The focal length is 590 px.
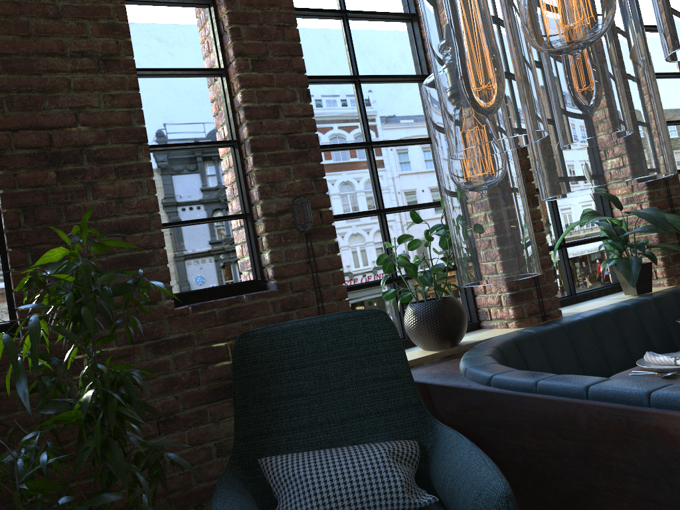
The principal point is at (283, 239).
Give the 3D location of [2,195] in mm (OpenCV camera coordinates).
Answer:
(-929, -146, 1926)

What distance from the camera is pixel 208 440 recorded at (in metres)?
2.10

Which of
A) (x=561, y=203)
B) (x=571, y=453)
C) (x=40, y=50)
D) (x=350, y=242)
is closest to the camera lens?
(x=571, y=453)

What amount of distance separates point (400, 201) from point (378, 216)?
16cm

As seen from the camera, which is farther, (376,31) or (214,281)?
(376,31)

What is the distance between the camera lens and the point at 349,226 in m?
2.82

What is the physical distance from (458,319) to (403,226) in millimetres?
592

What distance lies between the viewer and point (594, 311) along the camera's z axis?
9.54ft

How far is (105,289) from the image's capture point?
155 centimetres

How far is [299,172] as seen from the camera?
94.9 inches

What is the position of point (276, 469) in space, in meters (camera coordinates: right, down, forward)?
(-0.02, 0.73, 1.87)

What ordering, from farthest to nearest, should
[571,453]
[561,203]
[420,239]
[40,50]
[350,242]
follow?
[561,203]
[420,239]
[350,242]
[40,50]
[571,453]

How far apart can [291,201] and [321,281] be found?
0.35 m

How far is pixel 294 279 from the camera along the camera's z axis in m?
2.34

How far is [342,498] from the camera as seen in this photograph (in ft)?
5.68

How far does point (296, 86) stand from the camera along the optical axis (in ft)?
8.09

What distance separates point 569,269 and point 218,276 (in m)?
2.18

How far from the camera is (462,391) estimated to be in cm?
196

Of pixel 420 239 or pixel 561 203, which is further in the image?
pixel 561 203

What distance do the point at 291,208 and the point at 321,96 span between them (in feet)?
2.51

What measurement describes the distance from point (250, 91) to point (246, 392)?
1180mm

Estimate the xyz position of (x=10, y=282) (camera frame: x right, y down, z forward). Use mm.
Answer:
(-932, 145, 1991)

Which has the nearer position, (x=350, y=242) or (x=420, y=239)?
(x=350, y=242)
